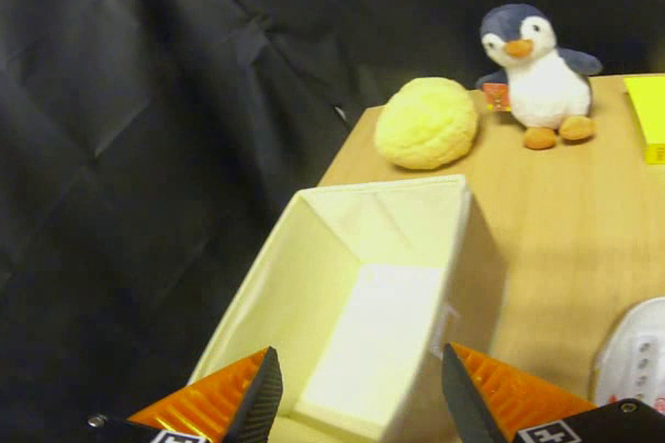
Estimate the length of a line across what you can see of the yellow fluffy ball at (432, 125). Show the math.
Actual span: about 14.5 cm
Opposite edges: (382, 109), (474, 140)
Span in the image = sqrt((474 - 382)^2 + (140 - 109)^2) = 97 px
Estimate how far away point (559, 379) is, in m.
0.251
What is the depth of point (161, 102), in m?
0.760
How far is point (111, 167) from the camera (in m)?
0.689
